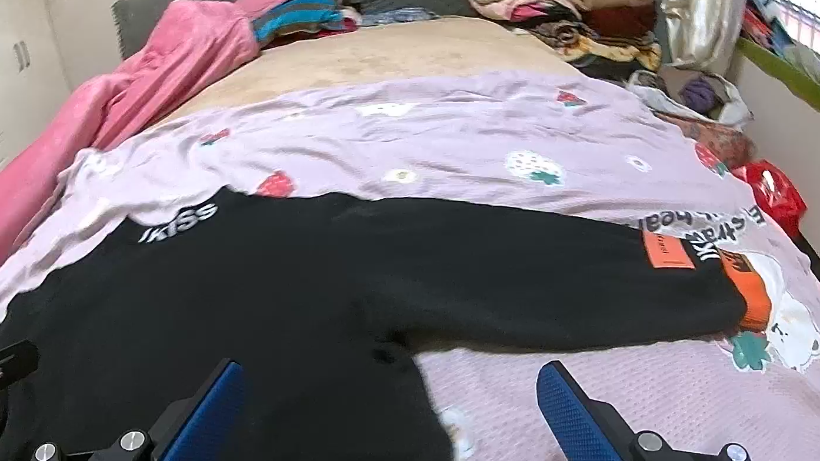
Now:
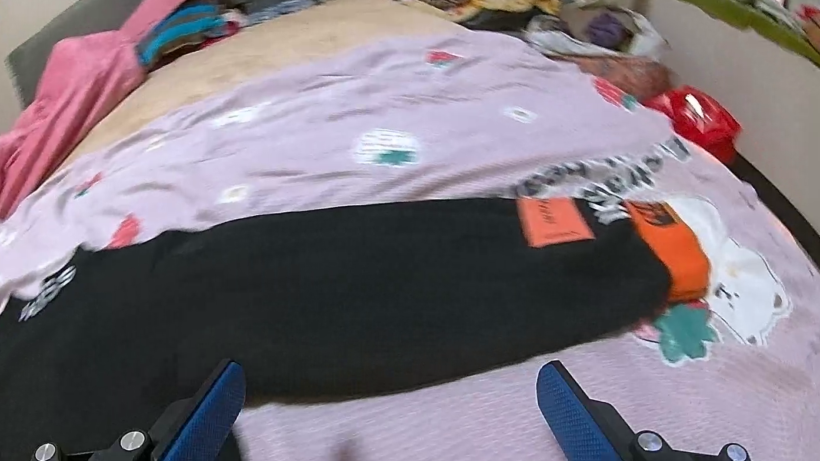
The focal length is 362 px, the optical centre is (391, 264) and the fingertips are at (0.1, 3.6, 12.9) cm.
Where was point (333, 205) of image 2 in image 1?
[503, 204]
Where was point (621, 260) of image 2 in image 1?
[711, 288]
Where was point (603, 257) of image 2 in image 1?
[699, 284]
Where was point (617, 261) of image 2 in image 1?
[709, 288]
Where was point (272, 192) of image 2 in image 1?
[439, 182]
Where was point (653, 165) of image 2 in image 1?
[737, 225]
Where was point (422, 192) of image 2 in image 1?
[572, 210]
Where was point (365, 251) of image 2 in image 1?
[535, 245]
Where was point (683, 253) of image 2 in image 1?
[754, 293]
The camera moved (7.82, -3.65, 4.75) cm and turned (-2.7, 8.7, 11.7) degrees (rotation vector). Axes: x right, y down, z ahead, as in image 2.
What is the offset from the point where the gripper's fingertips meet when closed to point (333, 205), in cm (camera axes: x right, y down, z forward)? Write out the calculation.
Same point in image 1: (503, 204)
Lens distortion: small
Corrected for the turn = (503, 204) rotated by (2.7, -8.7, -11.7) degrees = (431, 173)
Disparity in x = 431 - 333 = 98 px
Pixels from centre = 431 - 391 = 40 px
Depth = (focal length · move right - pixels from centre · move ahead) / disparity = (362 · 7.82 - 40 · 4.75) / 98 = (2830.84 - 190) / 98 = 2640.84 / 98 = 26.9 cm
Right of the camera = (x - centre x) · depth / focal length = (333 - 391) · 26.9 / 362 = -4.3 cm
Down from the camera = (y - centre y) · depth / focal length = (205 - 264) · 26.9 / 362 = -4.4 cm
From the fingertips = (right, down, depth) - fingertips = (-4.3, -4.4, 26.9) - (0.1, 3.6, 12.9) = (-4.4, -8.0, 14.0) cm
Between the fingers? no
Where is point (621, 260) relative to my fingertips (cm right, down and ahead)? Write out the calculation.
Same point in image 1: (711, 288)
Lens distortion: too large to triangulate
Estimated depth ≈ 18.1 cm
Right of the camera ≈ 13.5 cm
Down from the camera ≈ -0.2 cm
From the fingertips = (right, down, depth) - fingertips = (13.5, -0.2, 18.1) - (0.1, 3.6, 12.9) = (13.4, -3.8, 5.2) cm
Between the fingers? no
